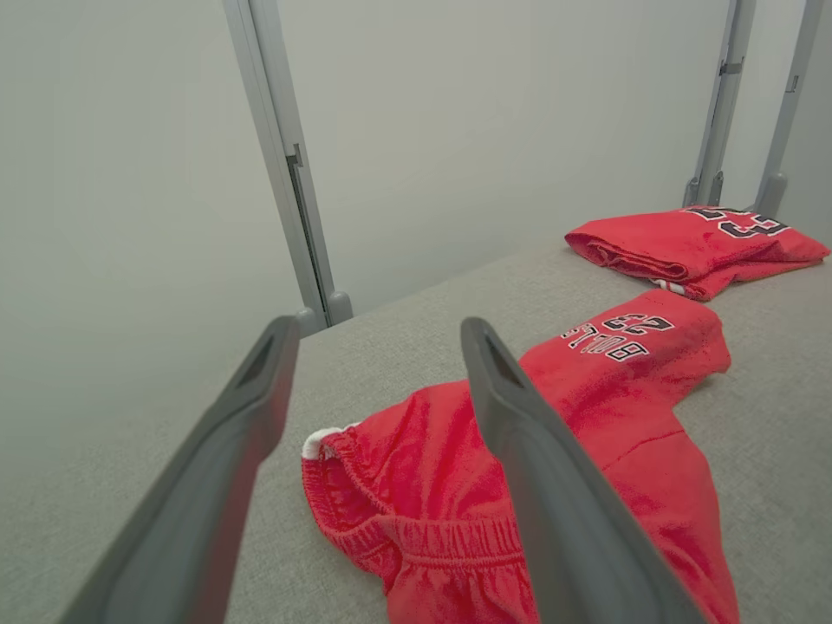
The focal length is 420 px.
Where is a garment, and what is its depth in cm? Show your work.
Position in the image: (698, 248)
Edges: (604, 266), (810, 238)
Apparent size = sqrt((810 - 604)^2 + (266 - 238)^2) = 208 px
Actual size ≈ 20.6 cm
Depth = focal length * actual size / apparent size = 420 * 20.6 / 208 = 41.6 cm
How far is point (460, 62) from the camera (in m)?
0.666
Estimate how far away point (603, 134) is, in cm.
86.1
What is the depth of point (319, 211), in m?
0.656
